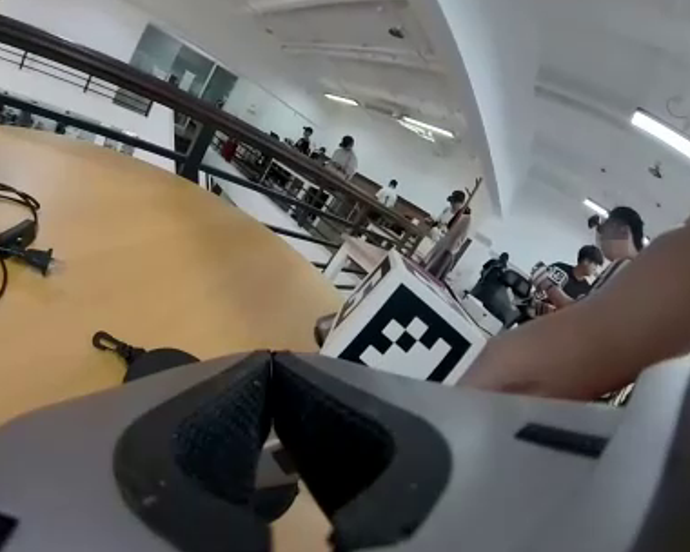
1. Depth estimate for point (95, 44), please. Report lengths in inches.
That's 95.3 in.
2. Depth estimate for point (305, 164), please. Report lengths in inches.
That's 50.6 in.
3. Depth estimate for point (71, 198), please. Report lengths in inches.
That's 11.1 in.
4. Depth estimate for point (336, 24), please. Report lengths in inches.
That's 135.9 in.
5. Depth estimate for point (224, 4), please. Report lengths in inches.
That's 133.8 in.
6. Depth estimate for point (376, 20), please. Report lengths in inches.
That's 118.2 in.
